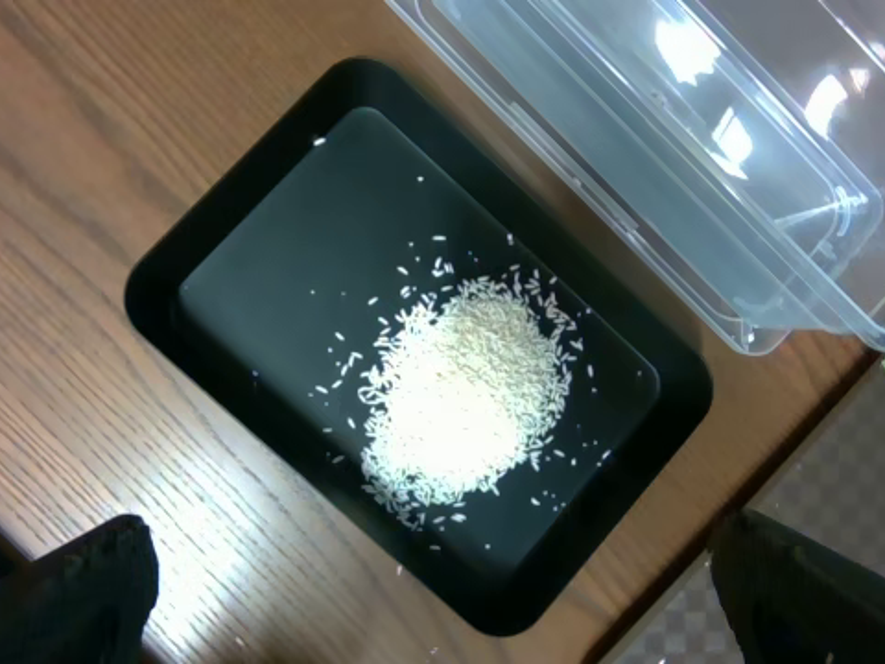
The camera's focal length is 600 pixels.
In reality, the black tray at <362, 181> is 20.3 centimeters wide.
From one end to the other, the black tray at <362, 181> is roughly 28.7 centimeters.
